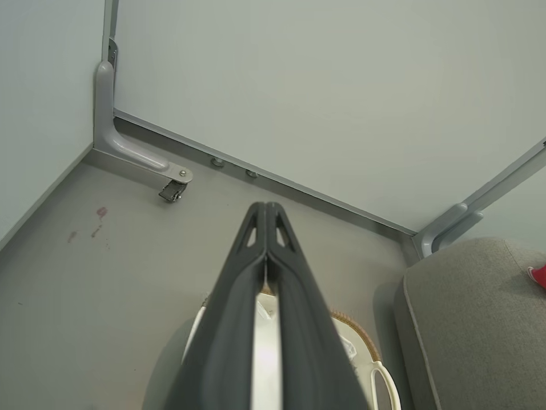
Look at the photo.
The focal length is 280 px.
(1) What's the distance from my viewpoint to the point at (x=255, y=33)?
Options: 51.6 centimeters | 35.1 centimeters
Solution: 51.6 centimeters
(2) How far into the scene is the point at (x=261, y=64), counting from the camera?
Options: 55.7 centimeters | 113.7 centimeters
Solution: 55.7 centimeters
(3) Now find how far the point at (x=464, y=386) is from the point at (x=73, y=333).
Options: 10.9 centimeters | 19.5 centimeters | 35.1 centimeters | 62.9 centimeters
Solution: 62.9 centimeters
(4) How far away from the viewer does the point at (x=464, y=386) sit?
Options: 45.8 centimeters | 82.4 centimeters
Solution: 45.8 centimeters
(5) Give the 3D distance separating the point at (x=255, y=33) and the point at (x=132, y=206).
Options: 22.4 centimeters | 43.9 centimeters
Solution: 43.9 centimeters
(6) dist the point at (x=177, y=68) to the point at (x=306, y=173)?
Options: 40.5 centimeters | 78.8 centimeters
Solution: 40.5 centimeters
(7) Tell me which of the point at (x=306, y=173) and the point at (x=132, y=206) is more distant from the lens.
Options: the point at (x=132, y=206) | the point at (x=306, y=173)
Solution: the point at (x=306, y=173)
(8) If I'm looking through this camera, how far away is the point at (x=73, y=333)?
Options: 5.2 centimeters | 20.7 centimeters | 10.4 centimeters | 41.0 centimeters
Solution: 41.0 centimeters
